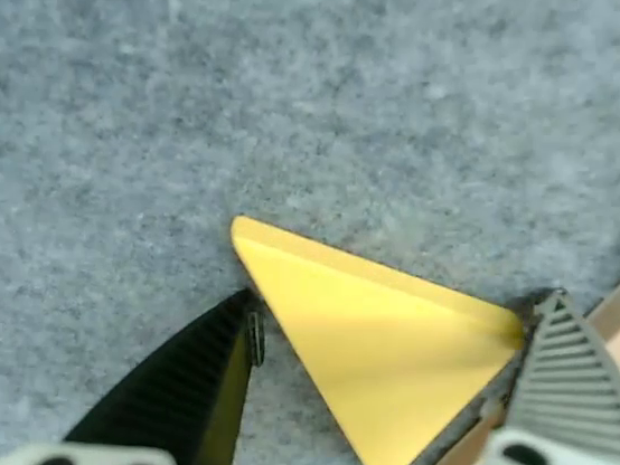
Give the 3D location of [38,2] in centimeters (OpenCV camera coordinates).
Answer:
(-4.5, -3.8, 8.2)

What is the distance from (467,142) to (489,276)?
0.03 m

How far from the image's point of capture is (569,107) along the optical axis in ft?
0.30

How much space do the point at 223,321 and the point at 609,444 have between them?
0.07m

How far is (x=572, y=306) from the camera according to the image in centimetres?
10.8

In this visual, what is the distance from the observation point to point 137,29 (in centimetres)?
8.5

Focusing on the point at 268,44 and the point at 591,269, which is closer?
the point at 268,44

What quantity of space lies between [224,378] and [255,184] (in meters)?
0.04

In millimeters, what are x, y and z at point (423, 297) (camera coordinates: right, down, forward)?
(23, 14, 106)

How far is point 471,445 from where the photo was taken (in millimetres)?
139

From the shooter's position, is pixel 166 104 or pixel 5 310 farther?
pixel 5 310

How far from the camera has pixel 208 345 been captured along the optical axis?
0.10 m

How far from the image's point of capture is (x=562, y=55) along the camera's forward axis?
8.7cm

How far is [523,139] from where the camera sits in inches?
3.74

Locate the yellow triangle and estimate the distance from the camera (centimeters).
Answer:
[381,348], 11.2 centimeters

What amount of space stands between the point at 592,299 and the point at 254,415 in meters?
0.09

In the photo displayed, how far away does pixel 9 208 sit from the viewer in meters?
0.10
